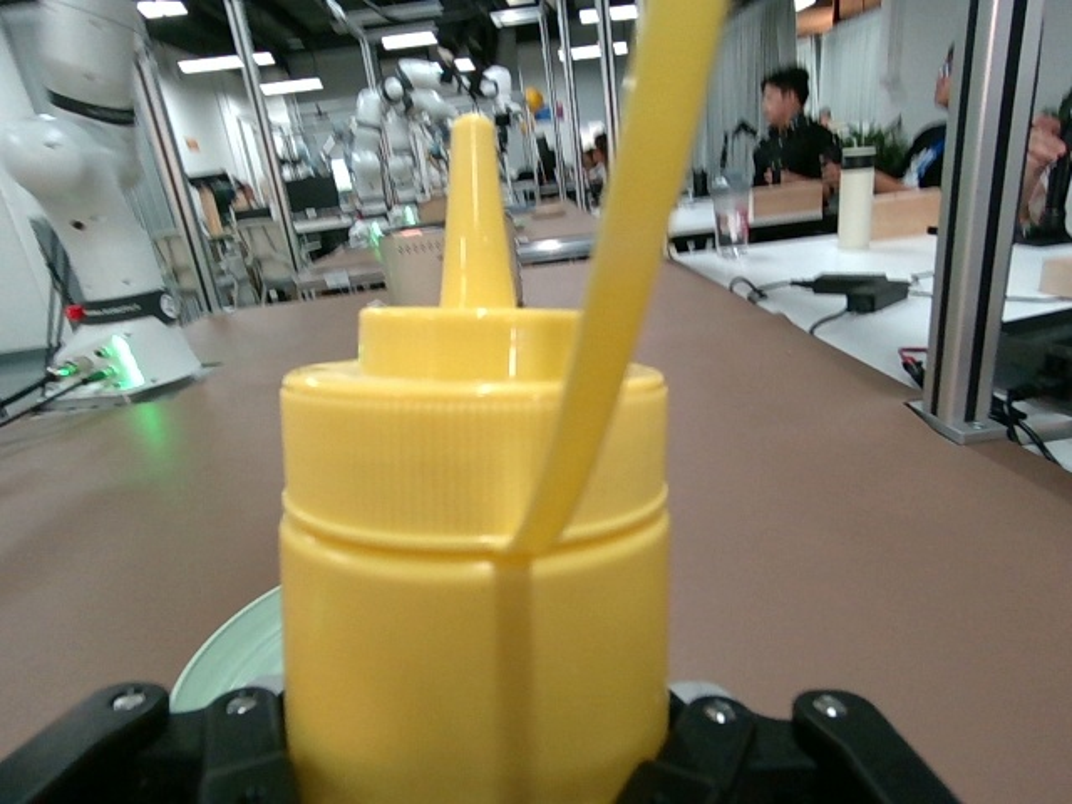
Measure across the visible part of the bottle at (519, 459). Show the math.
Actual span: about 5.4 cm
Endpoints: (285, 459), (662, 459)
Apparent span = 662 - 285 = 377 px
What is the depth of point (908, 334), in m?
0.844
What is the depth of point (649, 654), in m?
0.097
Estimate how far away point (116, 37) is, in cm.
90.7
